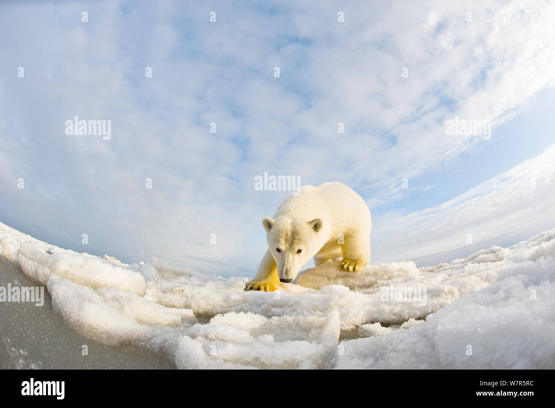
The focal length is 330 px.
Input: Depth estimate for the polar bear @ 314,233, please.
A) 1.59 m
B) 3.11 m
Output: B) 3.11 m
